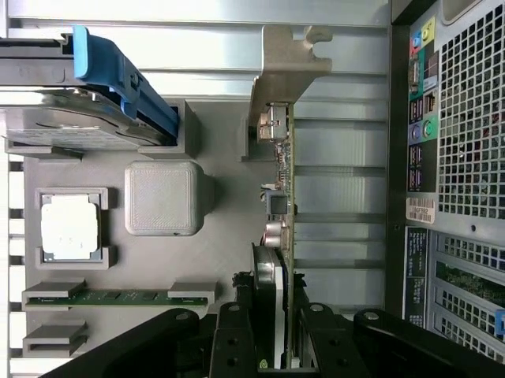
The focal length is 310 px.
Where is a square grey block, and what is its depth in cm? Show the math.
Position in the image: (161, 198)
Edges: (165, 160), (165, 235)
Span in pixels = 235 − 160 = 75 px
True span ≈ 2.9 cm
Depth = focal length × true span ÷ span in pixels = 310 × 2.9 ÷ 75 = 12.0 cm
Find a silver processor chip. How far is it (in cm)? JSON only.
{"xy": [69, 227], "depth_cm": 23.8}
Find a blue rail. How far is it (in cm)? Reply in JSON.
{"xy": [113, 69], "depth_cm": 10.7}
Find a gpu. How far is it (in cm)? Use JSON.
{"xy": [272, 264], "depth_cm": 13.3}
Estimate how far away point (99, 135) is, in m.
0.172
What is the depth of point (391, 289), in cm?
24.9
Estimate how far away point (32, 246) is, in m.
0.251
